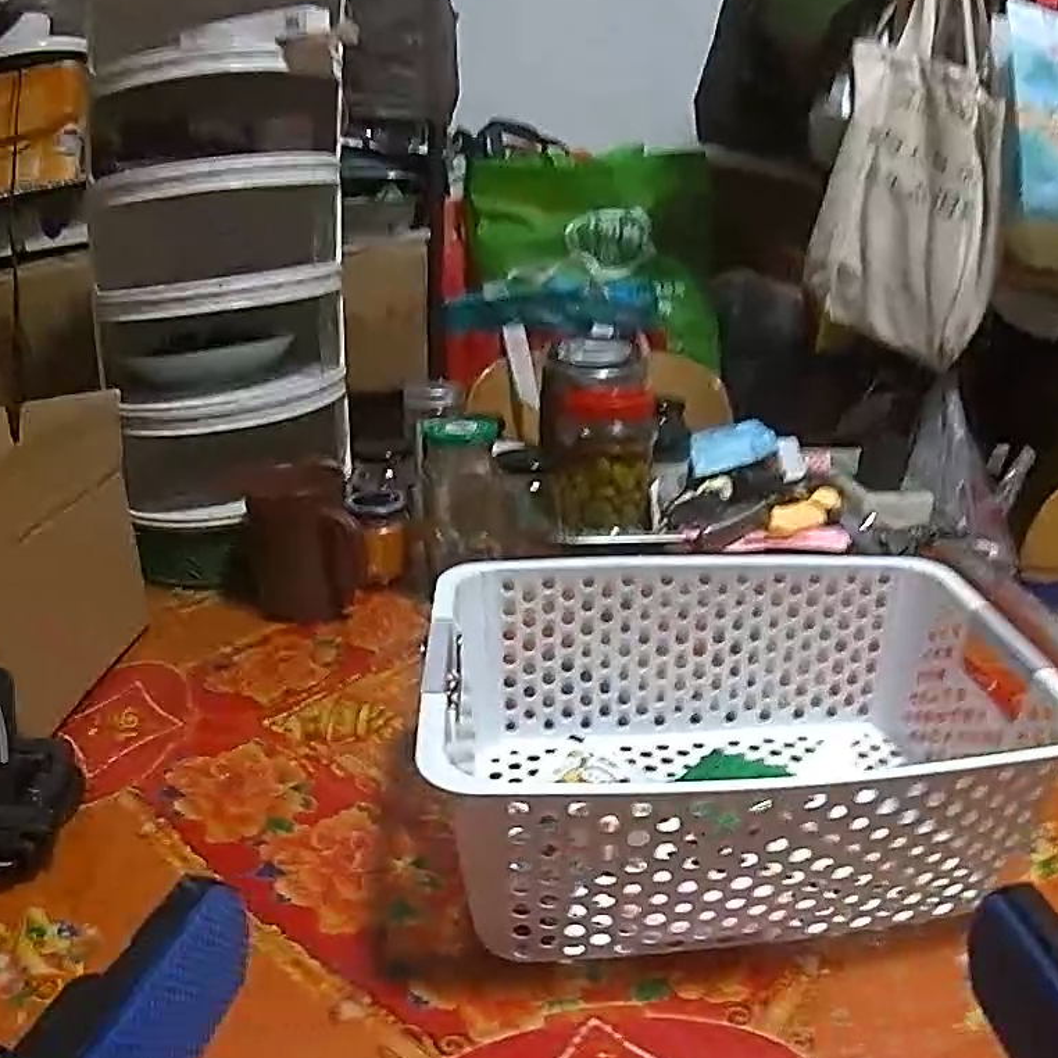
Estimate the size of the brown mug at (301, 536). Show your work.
Real span ≈ 13.2 cm
Opposite edges: (295, 463), (309, 624)
Apparent span = sqrt((309 - 295)^2 + (624 - 463)^2) = 162 px
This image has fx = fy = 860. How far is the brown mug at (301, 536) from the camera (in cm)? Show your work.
Distance = focal length * real span / apparent span = 860 * 13.2 / 162 = 70.1 cm
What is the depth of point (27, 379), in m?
0.937
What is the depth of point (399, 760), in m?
0.525
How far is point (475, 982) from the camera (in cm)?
37.9
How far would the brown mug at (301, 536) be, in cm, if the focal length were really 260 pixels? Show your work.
Distance = focal length * real span / apparent span = 260 * 13.2 / 162 = 21.2 cm
